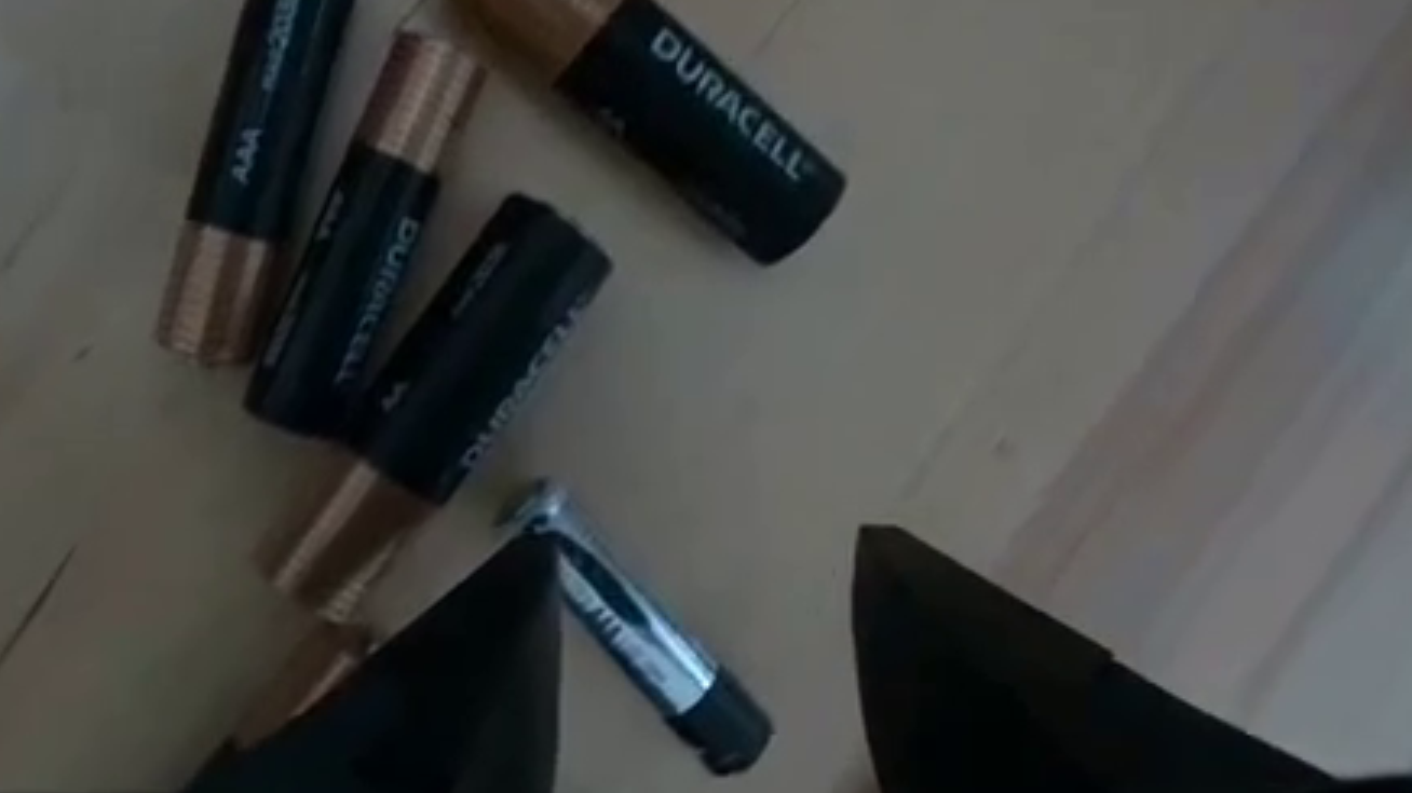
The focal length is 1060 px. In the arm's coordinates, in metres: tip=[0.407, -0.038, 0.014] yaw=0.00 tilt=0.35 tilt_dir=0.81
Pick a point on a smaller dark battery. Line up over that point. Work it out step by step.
Smaller dark battery: pixel (325, 331)
Going straight down, the gripper lands at: (630, 530)
Offset right in the picture ≈ -0.035 m
Offset up in the picture ≈ 0.024 m
Picture right, in the arm's axes = (cos(yaw), sin(yaw)) = (cos(0.00), sin(0.00)) = (1.000, 0.000)
Picture up, in the arm's axes = (-sin(yaw), cos(yaw)) = (0.000, 1.000)
Move = offset right · picture right + offset up · picture up = -0.035 · (1.000, 0.000) + 0.024 · (0.000, 1.000) = (-0.035, 0.024) m
Target = tip + move = (0.407, -0.038) + (-0.035, 0.024) = (0.372, -0.014) m
Length of the move = √((-0.035)² + 0.024²) = 0.042 m
Lined up before moving (within 0.02 m)? 0.042 ≥ 0.02, so no
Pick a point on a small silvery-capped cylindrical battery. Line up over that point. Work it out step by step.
Small silvery-capped cylindrical battery: pixel (714, 713)
Going straight down, the gripper lands at: (630, 530)
Offset right in the picture ≈ 0.009 m
Offset up in the picture ≈ -0.022 m
Picture right, in the arm's axes = (cos(yaw), sin(yaw)) = (cos(0.00), sin(0.00)) = (1.000, 0.000)
Picture up, in the arm's axes = (-sin(yaw), cos(yaw)) = (0.000, 1.000)
Move = offset right · picture right + offset up · picture up = 0.009 · (1.000, 0.000) + (-0.022) · (0.000, 1.000) = (0.009, -0.022) m
Target = tip + move = (0.407, -0.038) + (0.009, -0.022) = (0.416, -0.060) m
Length of the move = √(0.009² + (-0.022)²) = 0.024 m
Lined up before moving (within 0.02 m)? 0.024 ≥ 0.02, so no
